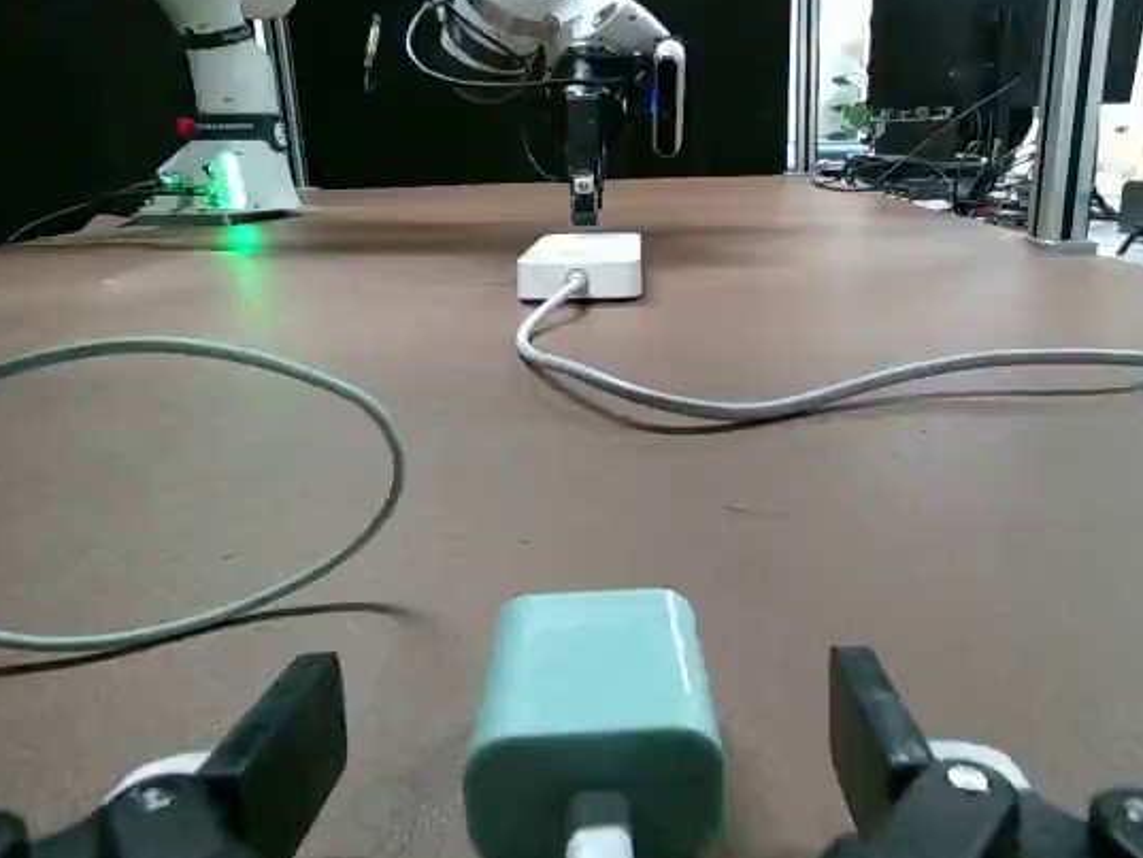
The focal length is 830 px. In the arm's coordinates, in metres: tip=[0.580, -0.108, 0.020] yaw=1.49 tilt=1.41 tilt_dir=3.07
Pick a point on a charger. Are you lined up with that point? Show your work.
Charger: at (597, 705)
Going straight down, the gripper lands at: (594, 654)
Error right in the image: about 0.003 m
Error up in the image: about -0.019 m
Image right, in the arm's axes = (cos(yaw), sin(yaw)) = (cos(1.49), sin(1.49)) = (0.081, 0.997)
Image up, in the arm's axes = (-sin(yaw), cos(yaw)) = (-0.997, 0.081)
Move = error right * image right + error up * image up = 0.003 * (0.081, 0.997) + (-0.019) * (-0.997, 0.081) = (0.019, 0.001) m
New position = tip + move = (0.580, -0.108) + (0.019, 0.001) = (0.599, -0.107) m
Distance to move = sqrt(0.019^2 + 0.001^2) = 0.019 m
Lined up (within 0.02 m)? 0.019 < 0.02, so yes
